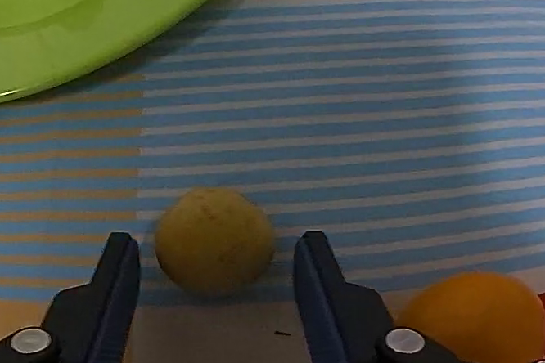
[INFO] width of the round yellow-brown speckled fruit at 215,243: 3 centimetres.
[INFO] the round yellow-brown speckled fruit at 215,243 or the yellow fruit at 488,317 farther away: The round yellow-brown speckled fruit.
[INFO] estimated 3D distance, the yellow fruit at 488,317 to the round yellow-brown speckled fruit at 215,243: 6 centimetres.
